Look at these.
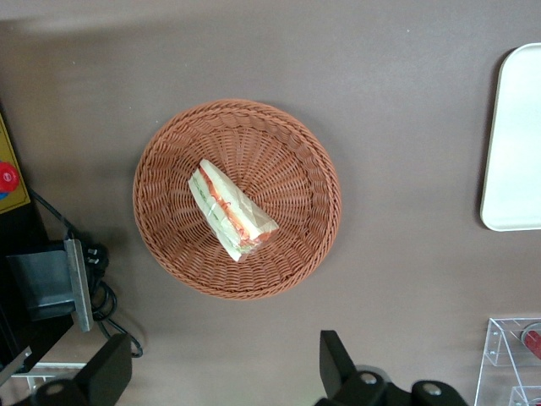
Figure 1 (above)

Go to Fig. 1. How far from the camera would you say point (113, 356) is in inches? 4.8 inches.
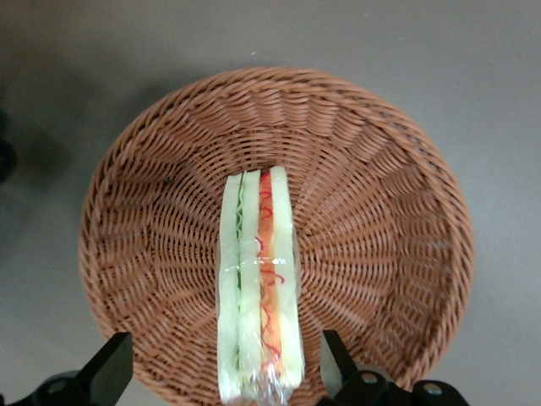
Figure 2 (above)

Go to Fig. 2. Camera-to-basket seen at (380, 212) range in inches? 10.5 inches.
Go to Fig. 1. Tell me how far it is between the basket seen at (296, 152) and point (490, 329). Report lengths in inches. 18.4 inches.
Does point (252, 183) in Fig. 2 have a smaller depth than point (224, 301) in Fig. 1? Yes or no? Yes.
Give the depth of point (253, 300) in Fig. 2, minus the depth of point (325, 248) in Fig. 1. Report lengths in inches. -10.8 inches.
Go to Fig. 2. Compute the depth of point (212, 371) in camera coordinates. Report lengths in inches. 11.6 inches.
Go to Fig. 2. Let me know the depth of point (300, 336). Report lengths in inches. 7.6 inches.
